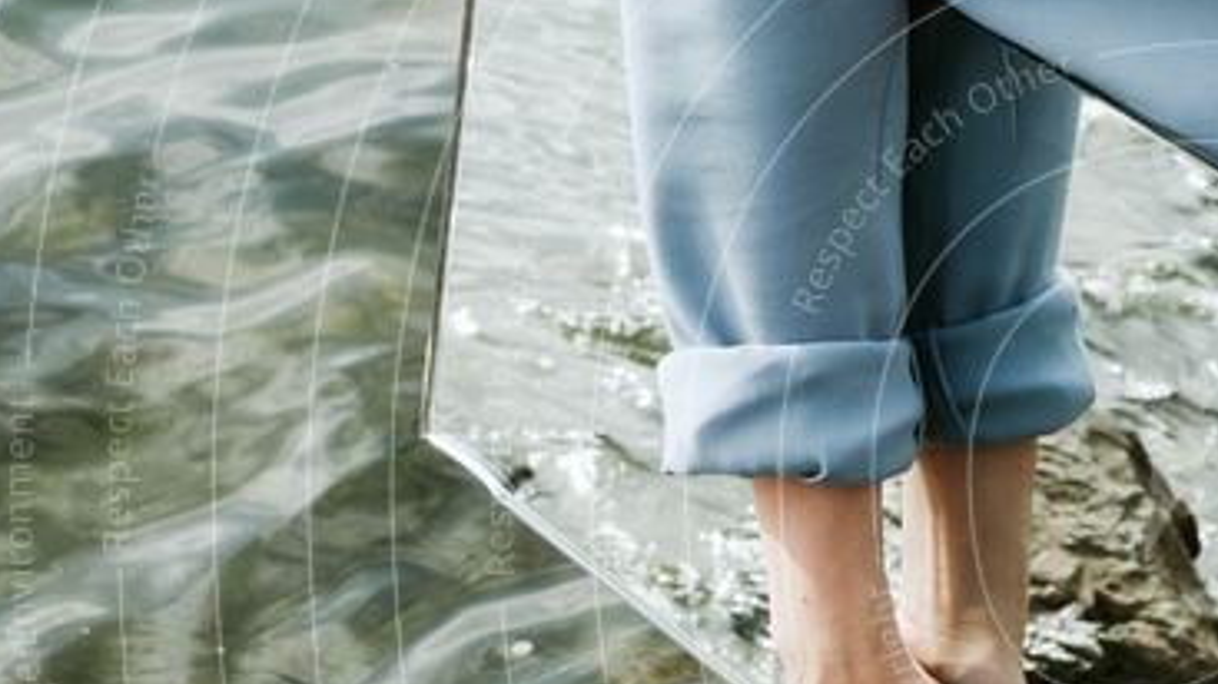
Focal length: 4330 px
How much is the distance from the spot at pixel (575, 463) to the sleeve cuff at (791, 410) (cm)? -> 45 centimetres
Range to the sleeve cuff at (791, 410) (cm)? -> 186 centimetres
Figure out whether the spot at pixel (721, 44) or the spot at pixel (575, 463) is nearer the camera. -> The spot at pixel (721, 44)
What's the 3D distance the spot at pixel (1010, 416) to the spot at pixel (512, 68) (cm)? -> 45 centimetres
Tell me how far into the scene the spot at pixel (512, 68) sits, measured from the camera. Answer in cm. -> 230 centimetres
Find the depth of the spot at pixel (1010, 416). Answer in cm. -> 200 centimetres
